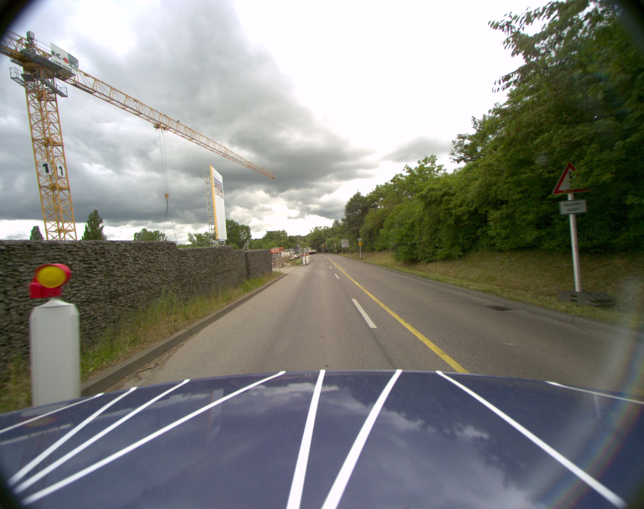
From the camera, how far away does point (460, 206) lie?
9.80 m

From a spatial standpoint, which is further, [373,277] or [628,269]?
[373,277]

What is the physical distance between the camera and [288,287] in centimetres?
1161

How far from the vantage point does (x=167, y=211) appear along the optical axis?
3927 centimetres

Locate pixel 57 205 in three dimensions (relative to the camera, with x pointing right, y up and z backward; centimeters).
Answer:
(-2986, 576, -2536)

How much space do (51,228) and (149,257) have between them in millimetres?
33955

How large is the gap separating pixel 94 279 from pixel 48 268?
662mm

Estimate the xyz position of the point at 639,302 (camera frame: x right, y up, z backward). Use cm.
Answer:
(659, -94, -472)

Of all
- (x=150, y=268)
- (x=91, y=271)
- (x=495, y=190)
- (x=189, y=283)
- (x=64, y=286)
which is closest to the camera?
(x=64, y=286)

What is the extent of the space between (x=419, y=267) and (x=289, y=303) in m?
10.4

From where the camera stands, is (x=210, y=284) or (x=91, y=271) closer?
(x=91, y=271)

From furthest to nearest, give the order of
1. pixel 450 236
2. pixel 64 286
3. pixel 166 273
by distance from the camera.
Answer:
pixel 450 236 > pixel 166 273 > pixel 64 286

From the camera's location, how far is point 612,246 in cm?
567

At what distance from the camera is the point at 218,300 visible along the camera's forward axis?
23.9ft

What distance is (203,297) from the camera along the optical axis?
7141mm

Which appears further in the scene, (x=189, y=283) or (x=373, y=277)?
(x=373, y=277)

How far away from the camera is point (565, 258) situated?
22.8 feet

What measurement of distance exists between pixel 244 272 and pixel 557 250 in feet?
40.2

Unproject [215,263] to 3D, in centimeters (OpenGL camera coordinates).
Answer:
(-387, -22, -811)

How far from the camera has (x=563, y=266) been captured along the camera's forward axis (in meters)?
6.82

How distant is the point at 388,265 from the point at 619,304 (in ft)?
48.0

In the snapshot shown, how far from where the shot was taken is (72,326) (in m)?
3.40

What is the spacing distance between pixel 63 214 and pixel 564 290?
41.1 meters
